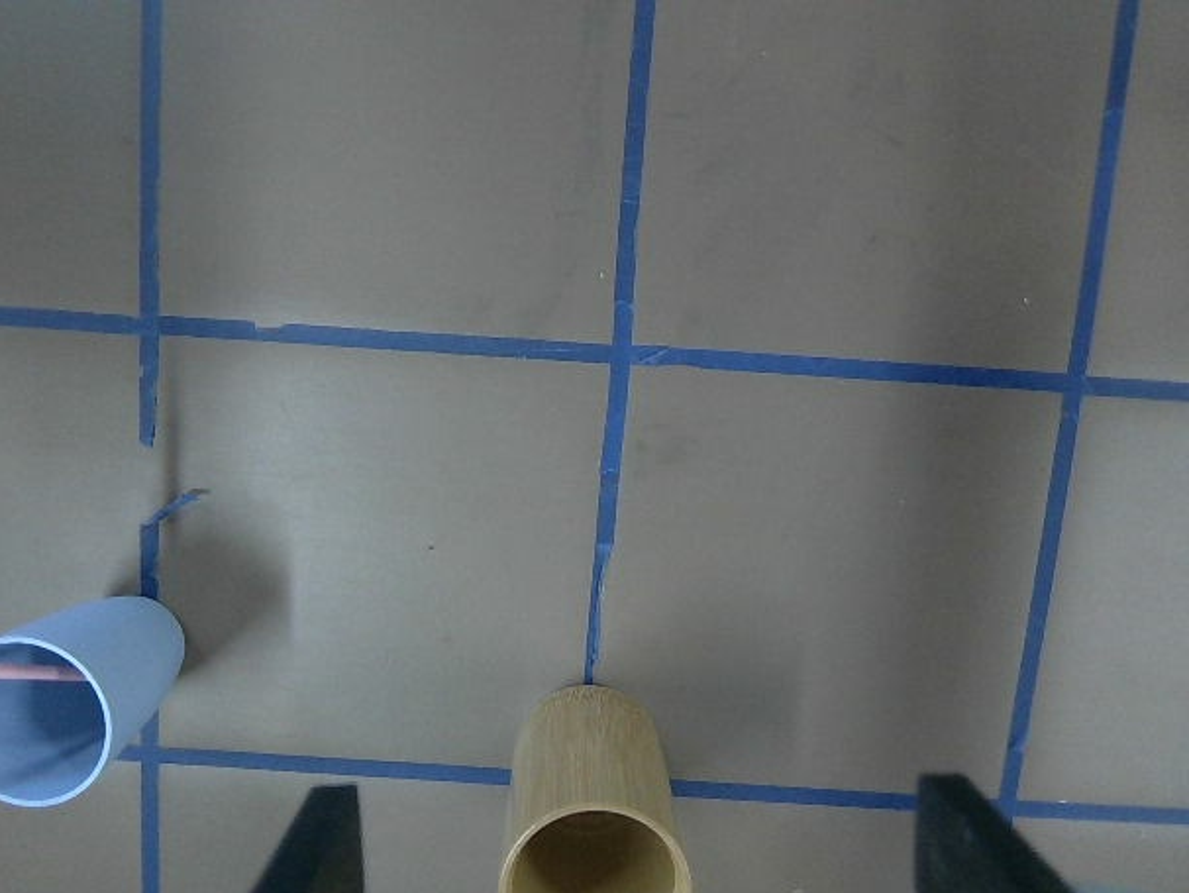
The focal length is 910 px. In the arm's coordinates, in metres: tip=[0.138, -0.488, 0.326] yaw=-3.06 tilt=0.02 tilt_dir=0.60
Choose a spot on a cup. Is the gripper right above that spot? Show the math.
Cup: pixel (57, 695)
Spot straight below the gripper: (598, 516)
Error right in the picture: about -0.281 m
Error up in the picture: about -0.084 m
Picture right, in the arm's axes = (cos(yaw), sin(yaw)) = (cos(-3.06), sin(-3.06)) = (-0.997, -0.082)
Picture up, in the arm's axes = (-sin(yaw), cos(yaw)) = (0.082, -0.997)
Move = error right * picture right + error up * picture up = -0.281 * (-0.997, -0.082) + (-0.084) * (0.082, -0.997) = (0.273, 0.107) m
Target = tip + move = (0.138, -0.488) + (0.273, 0.107) = (0.411, -0.381) m
Length of the move = sqrt(0.273^2 + 0.107^2) = 0.293 m
Lined up (within 0.02 m)? 0.293 >= 0.02, so no
